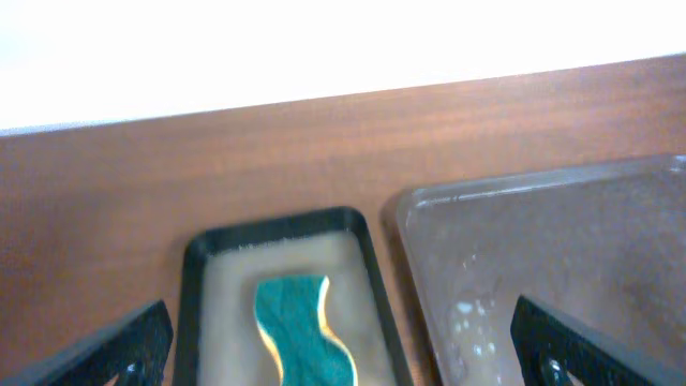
The along-axis distance from the fingertips to the green sponge @ <313, 358> works out to thirteen centimetres.
Projected onto the approach axis, the distance from the fingertips to the tray @ <565, 236> comes to twenty-six centimetres.
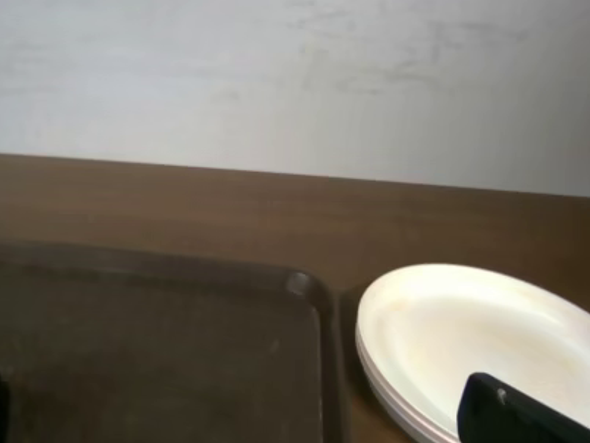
The along-axis distance from the fingertips to the white plate @ <458, 320> works out to twenty-three centimetres.
Projected onto the approach axis, the distance from the fingertips to the tray @ <165, 354> comes to twenty centimetres.
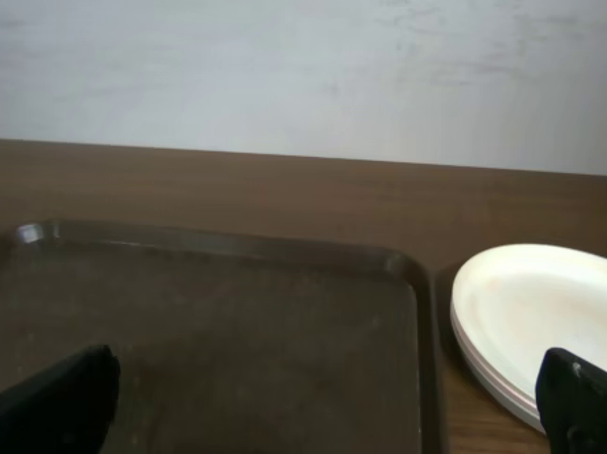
The along-axis distance from the fingertips to the tray @ <266, 331> works out to twenty centimetres.
Projected onto the approach axis, the distance from the fingertips to the white plate @ <542, 296> comes to twenty-three centimetres.
